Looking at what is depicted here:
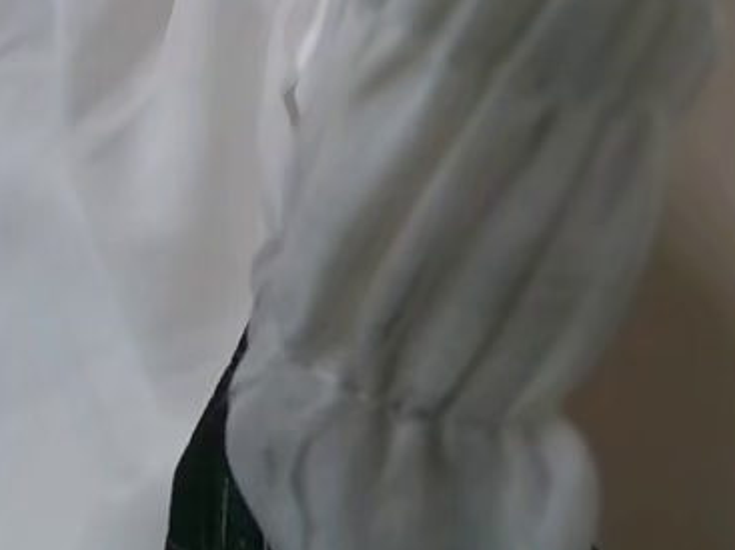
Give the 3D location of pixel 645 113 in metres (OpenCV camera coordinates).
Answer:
(0.034, -0.020, 0.102)

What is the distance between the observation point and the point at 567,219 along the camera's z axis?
0.101m

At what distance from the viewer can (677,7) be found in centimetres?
10.0

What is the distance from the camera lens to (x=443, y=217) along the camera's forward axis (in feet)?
0.317

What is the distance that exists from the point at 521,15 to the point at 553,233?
26 mm

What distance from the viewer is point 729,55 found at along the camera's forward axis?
19.3 cm

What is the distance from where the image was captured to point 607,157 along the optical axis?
0.102 metres

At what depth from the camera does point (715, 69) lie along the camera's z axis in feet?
0.630

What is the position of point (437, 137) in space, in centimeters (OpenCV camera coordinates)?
(0.8, -1.6, 9.6)

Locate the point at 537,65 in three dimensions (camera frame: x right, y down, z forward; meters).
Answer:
(0.020, -0.024, 0.094)

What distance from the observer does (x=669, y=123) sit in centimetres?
10.6

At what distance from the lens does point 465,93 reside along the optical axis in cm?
9.5

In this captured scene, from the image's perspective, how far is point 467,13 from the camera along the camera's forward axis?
0.092 m
